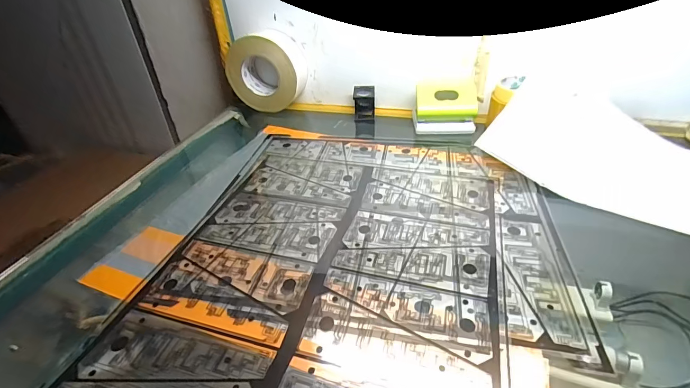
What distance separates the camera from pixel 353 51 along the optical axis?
669mm

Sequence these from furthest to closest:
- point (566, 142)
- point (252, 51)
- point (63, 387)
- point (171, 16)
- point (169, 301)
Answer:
point (171, 16)
point (252, 51)
point (566, 142)
point (169, 301)
point (63, 387)

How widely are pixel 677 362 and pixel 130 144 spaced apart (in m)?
1.34

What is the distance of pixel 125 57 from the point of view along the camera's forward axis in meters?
1.00

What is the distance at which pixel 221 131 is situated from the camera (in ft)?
2.32

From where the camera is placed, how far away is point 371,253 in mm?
380

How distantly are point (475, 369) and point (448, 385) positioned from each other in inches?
1.04

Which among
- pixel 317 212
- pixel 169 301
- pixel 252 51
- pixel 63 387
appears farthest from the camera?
pixel 252 51

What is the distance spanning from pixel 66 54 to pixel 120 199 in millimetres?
722

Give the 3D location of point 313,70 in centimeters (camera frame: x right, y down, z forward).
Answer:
(-6.2, -24.3, 69.7)

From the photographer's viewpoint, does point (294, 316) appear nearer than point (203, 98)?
Yes

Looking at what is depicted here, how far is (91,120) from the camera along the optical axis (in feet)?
3.45

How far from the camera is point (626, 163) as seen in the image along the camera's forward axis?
1.583 ft

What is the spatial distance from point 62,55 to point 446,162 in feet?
3.42

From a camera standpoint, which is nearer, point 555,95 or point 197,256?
point 197,256

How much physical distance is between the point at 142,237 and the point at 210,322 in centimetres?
16.0

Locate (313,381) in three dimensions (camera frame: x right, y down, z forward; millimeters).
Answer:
(-24, 145, 273)

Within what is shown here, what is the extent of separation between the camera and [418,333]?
300mm

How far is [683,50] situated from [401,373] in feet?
2.31

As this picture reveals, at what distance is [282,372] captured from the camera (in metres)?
0.28

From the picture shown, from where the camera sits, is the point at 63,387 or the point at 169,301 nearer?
the point at 63,387

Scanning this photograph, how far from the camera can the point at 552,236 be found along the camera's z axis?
0.39 metres

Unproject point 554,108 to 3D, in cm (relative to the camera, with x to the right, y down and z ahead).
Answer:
(31.0, -12.6, 52.6)
